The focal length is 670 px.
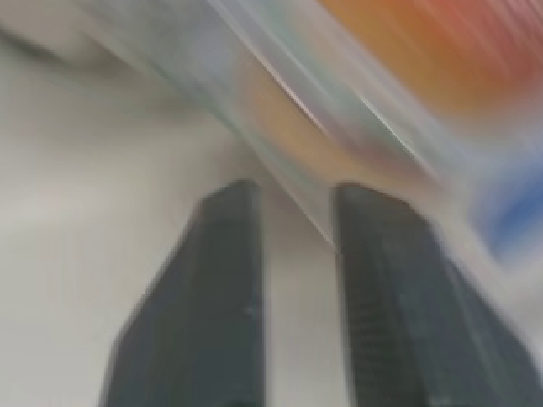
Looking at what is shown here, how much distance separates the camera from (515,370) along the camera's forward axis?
0.064m

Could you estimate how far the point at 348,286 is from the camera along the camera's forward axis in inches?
3.12

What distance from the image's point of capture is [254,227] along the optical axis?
8.0 cm

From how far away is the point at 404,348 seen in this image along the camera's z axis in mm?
63

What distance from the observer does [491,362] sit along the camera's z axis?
2.49 inches

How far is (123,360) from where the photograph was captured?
0.219ft

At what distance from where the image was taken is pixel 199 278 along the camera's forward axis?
7.0 cm

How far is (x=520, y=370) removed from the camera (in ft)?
0.210

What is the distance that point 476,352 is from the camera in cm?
6.3
